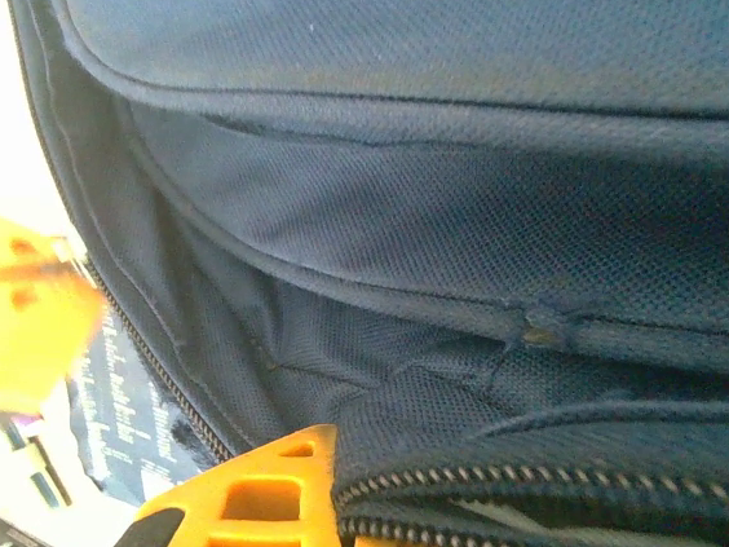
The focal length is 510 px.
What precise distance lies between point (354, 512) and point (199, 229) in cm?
8.8

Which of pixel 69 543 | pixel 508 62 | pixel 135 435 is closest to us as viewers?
pixel 508 62

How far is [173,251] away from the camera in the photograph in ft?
0.439

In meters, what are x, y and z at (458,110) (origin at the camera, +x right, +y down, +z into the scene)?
(0.013, -0.023, 0.072)

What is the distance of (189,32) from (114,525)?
40.3 cm

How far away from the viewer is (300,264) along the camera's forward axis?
11.0 centimetres

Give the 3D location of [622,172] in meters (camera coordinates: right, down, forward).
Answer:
(0.037, -0.014, 0.073)

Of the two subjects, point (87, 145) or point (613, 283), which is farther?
point (87, 145)

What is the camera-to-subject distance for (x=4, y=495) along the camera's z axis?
0.473 m

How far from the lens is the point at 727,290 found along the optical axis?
0.070 meters

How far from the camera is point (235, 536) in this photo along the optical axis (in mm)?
59

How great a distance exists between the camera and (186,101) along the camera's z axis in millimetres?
98

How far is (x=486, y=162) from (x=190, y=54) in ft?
0.198

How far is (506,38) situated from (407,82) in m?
0.015

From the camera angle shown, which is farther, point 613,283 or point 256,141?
point 256,141

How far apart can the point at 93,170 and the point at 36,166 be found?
8.01 inches

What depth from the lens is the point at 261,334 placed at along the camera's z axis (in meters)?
0.130

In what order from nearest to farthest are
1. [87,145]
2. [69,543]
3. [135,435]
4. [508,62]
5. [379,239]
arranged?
[508,62], [379,239], [87,145], [135,435], [69,543]

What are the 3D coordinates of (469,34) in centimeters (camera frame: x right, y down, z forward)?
(1.5, -3.4, 7.2)

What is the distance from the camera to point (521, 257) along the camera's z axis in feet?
0.279

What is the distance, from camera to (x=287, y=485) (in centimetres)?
7.2

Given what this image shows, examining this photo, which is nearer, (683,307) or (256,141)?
(683,307)

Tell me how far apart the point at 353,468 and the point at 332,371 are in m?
0.052
